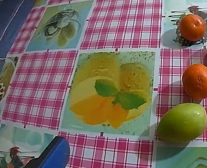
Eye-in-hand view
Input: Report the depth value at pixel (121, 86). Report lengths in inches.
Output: about 9.4 inches
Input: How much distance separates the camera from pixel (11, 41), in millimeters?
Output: about 364 millimeters
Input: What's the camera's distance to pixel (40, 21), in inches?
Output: about 14.2 inches
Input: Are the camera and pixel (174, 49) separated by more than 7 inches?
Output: yes
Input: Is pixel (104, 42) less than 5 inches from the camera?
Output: no
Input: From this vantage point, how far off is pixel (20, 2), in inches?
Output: about 17.4 inches
